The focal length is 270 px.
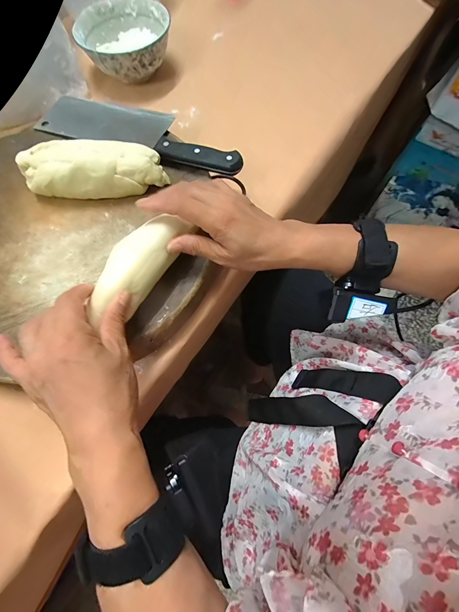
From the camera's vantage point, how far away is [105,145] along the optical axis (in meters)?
0.296

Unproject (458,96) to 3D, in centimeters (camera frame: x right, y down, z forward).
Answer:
(49.6, -45.5, 58.8)

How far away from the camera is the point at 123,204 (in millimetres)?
328

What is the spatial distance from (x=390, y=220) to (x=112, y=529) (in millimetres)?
1086

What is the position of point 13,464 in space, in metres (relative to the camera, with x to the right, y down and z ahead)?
(-0.215, 0.158, 0.270)

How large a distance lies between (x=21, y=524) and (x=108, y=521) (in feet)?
0.526

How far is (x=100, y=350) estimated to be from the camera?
19.5cm

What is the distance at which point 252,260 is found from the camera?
26.3cm

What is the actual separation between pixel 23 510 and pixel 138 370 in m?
0.160

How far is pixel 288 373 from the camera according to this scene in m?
0.387

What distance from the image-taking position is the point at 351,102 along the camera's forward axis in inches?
16.14

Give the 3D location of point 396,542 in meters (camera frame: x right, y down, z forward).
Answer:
(0.092, 0.131, 0.150)

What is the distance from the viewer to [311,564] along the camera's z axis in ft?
0.569

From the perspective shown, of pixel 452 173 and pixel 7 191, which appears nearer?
pixel 7 191

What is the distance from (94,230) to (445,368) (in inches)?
14.34

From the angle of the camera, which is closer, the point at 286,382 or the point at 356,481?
the point at 356,481

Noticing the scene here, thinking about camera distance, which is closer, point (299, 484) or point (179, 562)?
point (179, 562)

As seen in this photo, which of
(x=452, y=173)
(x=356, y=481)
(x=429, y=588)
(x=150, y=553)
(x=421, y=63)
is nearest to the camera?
(x=429, y=588)

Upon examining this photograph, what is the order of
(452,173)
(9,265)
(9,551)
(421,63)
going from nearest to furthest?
(9,551) < (9,265) < (421,63) < (452,173)

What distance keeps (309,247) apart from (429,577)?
8.99 inches

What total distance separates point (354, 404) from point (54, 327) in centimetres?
26.8

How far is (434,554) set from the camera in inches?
5.46

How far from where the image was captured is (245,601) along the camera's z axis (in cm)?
19.5
